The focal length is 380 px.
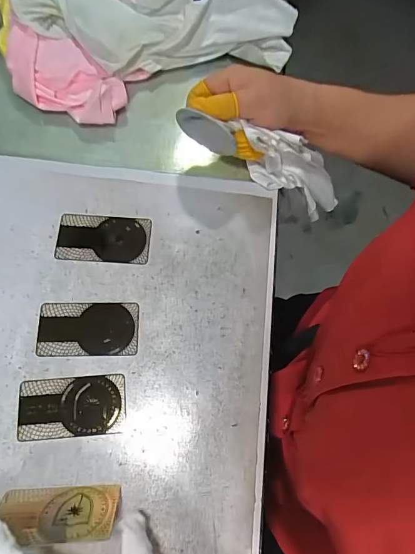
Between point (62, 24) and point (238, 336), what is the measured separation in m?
0.395

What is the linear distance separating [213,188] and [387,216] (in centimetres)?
112.9

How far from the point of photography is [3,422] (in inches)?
11.36

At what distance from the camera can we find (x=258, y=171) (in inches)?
15.59

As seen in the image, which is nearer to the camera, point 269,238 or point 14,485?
point 14,485

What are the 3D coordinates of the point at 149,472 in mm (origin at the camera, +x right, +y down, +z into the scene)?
(-45, 154, 275)

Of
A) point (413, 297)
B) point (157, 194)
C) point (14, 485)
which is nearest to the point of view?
point (413, 297)

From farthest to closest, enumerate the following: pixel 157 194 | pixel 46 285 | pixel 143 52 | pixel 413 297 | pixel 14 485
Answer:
pixel 143 52, pixel 157 194, pixel 46 285, pixel 14 485, pixel 413 297

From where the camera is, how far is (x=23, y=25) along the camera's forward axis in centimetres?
45.2

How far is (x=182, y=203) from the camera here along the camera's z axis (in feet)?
1.269

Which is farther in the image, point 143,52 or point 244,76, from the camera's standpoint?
point 143,52

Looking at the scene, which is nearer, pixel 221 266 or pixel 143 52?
pixel 221 266

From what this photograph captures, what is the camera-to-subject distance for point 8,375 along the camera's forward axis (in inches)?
12.04

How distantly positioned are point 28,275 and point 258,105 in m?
0.255

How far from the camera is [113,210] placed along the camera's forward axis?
380 mm

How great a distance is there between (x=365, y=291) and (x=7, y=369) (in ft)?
0.930

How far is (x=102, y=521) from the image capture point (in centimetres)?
23.8

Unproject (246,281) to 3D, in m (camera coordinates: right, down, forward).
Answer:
(0.036, 0.007, 0.349)

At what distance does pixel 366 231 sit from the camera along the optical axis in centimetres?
131.1

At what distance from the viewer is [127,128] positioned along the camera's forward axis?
436 mm

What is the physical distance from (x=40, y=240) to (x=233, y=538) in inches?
12.10

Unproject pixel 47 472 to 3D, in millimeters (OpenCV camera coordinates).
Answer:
(-125, 153, 273)

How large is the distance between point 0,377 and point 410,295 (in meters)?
0.307
